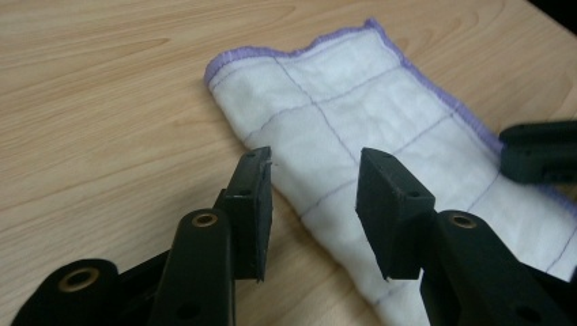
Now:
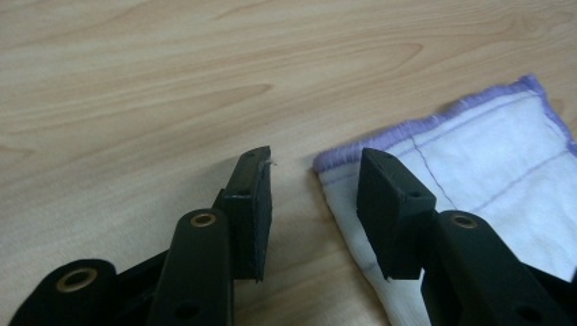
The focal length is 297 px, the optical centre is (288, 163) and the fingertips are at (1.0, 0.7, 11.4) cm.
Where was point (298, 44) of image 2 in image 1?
[190, 10]
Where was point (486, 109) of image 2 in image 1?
[335, 41]
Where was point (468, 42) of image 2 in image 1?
[332, 3]
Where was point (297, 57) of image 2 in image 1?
[189, 19]
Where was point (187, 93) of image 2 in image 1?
[98, 46]
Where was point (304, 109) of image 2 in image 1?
[195, 53]
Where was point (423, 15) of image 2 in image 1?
out of view
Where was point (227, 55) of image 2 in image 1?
[131, 20]
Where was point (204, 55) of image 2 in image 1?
[111, 20]
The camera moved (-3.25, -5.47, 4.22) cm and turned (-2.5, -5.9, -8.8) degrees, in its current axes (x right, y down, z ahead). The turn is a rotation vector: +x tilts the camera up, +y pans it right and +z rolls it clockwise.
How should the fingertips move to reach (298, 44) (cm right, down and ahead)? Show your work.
Match in image 1: (190, 10)
Lens distortion: small
With the camera's turn undone = (190, 10) rotated by (2.5, 5.9, 8.8) degrees = (246, -14)
Disparity in y = -14 - 44 = -58 px
Pixels from centre = -14 - 163 = -177 px
Depth = (focal length × move down - pixels from centre × move ahead) / disparity = (297 × (-5.47) - (-177) × 4.22) / (-58) = (-1624.59 - (-746.94)) / (-58) = -877.65 / (-58) = 15.1 cm
Right of the camera = (x - centre x) × depth / focal length = (298 - 288) × 15.1 / 297 = 0.5 cm
Down from the camera = (y - centre y) × depth / focal length = (44 - 163) × 15.1 / 297 = -6.1 cm
From the fingertips = (right, down, depth) - fingertips = (0.5, -6.1, 15.1) - (1.0, 0.7, 11.4) = (-0.5, -6.8, 3.7) cm
Would the fingertips close on that exact spot? no
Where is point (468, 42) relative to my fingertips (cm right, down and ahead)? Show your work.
Match in image 1: (332, 3)
Lens distortion: small
With the camera's turn undone = (332, 3) rotated by (2.5, 5.9, 8.8) degrees = (392, -7)
Disparity in x = 392 - 468 = -76 px
Pixels from centre = 392 - 288 = 104 px
Depth = (focal length × move right - pixels from centre × move ahead) / disparity = (297 × (-3.25) - 104 × 4.22) / (-76) = (-965.25 - 438.88) / (-76) = -1404.13 / (-76) = 18.5 cm
Right of the camera ≈ 11.4 cm
Down from the camera ≈ -7.6 cm
From the fingertips = (right, down, depth) - fingertips = (11.4, -7.6, 18.5) - (1.0, 0.7, 11.4) = (10.4, -8.3, 7.1) cm
Would the fingertips close on that exact spot? no
